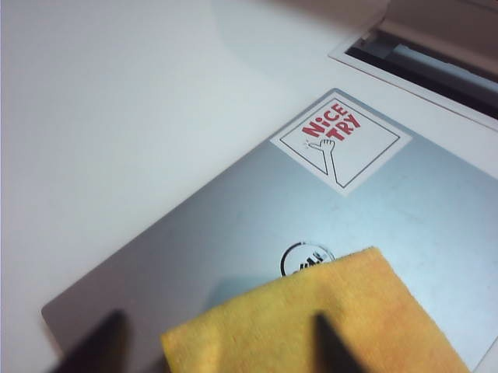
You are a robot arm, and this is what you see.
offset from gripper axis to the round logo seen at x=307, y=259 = right: 2 inches and down: 4 inches
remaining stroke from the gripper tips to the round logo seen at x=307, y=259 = 5 inches
